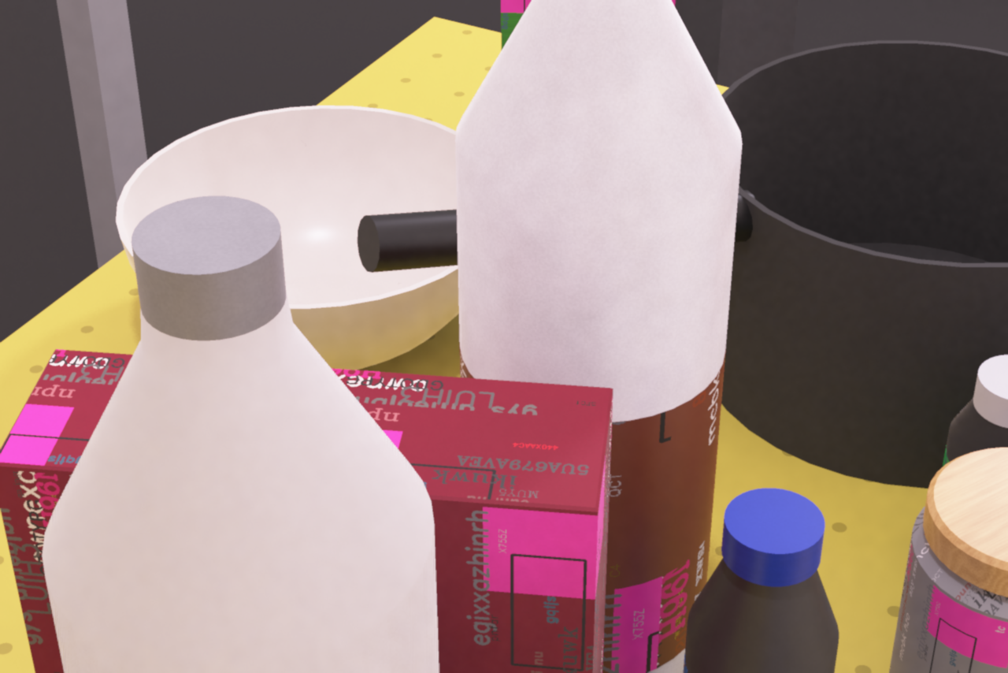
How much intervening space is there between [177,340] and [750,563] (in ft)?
0.759

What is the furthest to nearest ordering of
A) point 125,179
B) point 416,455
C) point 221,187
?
point 125,179 > point 221,187 > point 416,455

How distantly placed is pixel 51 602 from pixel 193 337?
79mm

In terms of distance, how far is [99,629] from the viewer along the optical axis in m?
0.387

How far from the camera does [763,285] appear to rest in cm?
77.2

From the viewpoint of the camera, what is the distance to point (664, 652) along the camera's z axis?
643mm

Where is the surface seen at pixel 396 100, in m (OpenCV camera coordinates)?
(-0.063, -0.139, 1.077)

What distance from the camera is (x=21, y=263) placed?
2.501 metres

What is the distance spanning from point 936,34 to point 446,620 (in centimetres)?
272.5

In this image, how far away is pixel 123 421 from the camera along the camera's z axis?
383 mm

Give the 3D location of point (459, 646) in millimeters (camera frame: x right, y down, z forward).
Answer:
(-13, 87, 515)

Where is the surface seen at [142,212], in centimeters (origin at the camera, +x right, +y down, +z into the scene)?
(-17.2, -5.9, 87.0)

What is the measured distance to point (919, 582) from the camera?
63.6 cm

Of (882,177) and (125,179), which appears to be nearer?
(882,177)

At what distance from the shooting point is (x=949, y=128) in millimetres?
898

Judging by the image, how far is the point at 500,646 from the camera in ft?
1.684

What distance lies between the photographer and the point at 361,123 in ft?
3.029

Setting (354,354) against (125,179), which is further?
(125,179)

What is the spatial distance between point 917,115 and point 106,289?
41.0cm

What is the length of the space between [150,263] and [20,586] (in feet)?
0.639

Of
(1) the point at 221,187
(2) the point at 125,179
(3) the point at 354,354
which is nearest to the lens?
(3) the point at 354,354

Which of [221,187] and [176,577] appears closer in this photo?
[176,577]

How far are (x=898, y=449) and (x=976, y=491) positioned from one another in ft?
0.470
